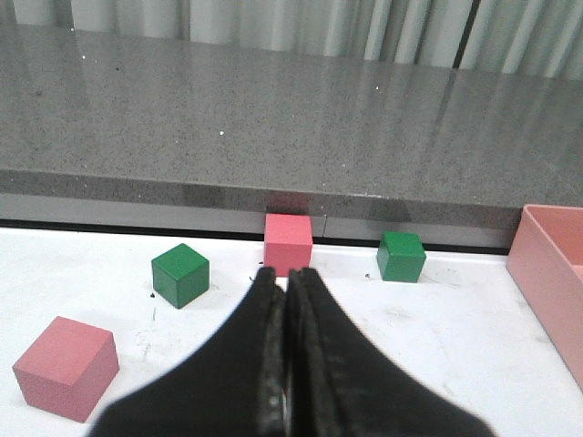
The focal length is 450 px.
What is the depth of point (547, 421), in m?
0.457
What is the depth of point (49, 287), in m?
0.536
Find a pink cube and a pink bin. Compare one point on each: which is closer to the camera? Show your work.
Pink cube: at (66, 370), depth ≈ 38.7 cm
Pink bin: at (545, 259), depth ≈ 55.7 cm
Comparison: 38.7 < 55.7
Closer: pink cube
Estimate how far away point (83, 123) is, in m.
0.682
